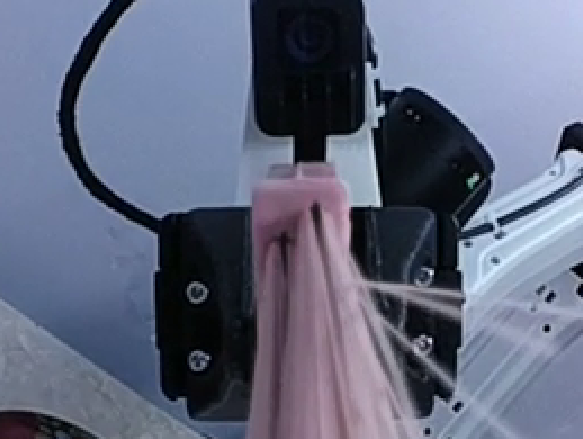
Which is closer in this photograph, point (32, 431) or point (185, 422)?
point (32, 431)

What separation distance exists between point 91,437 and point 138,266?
9.28 inches

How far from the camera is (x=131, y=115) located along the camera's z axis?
784mm

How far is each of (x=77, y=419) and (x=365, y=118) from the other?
19.71 inches

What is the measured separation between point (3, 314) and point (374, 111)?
0.58 m

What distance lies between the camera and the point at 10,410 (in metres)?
0.58

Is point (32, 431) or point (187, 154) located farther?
point (187, 154)

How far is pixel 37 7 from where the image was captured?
77.6 cm

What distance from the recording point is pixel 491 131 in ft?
2.48

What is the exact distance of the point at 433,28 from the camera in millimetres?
743

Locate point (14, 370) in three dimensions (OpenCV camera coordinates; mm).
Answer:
(-244, 131, 663)

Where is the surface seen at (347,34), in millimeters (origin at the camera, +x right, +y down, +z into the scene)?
(17, -57, 239)

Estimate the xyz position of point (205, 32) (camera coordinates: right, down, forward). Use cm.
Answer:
(-8.3, -18.2, 76.1)

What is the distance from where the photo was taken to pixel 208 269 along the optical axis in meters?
0.25

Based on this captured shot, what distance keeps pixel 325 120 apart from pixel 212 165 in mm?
542

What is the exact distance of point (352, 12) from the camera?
0.24m

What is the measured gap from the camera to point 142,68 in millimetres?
774

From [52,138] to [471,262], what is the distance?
1.721ft

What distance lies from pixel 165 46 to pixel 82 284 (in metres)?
0.27

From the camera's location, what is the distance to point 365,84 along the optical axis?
0.25 metres
